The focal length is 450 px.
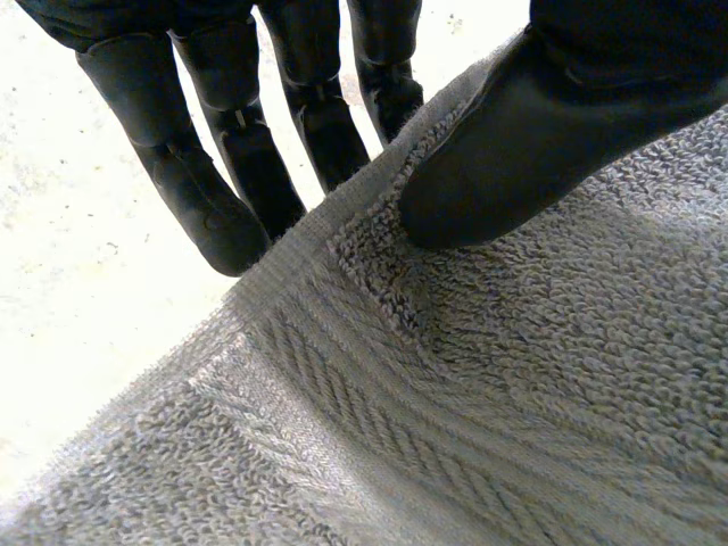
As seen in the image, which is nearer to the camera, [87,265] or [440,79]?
[87,265]

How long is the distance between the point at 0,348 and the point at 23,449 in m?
0.10

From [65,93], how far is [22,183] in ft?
0.31

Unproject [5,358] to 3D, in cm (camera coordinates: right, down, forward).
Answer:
(-33.3, 7.6, 41.0)

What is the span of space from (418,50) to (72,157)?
1.349ft

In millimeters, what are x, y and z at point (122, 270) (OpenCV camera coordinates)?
(-243, -7, 444)

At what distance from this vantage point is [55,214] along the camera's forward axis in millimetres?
419

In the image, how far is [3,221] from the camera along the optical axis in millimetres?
404

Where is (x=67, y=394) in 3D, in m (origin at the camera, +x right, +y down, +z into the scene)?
(-0.290, 0.114, 0.431)

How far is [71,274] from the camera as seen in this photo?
0.43m

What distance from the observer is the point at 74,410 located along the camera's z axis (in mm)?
433

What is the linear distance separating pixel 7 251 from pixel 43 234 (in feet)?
0.11

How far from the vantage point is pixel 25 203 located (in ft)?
1.34

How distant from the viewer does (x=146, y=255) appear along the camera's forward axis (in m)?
0.45

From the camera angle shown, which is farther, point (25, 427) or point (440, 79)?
point (440, 79)

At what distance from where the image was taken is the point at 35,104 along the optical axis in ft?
1.34

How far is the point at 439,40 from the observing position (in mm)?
572

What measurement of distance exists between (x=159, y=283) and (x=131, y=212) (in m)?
0.08

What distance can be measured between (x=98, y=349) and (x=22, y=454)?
4.53 inches

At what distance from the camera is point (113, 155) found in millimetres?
435
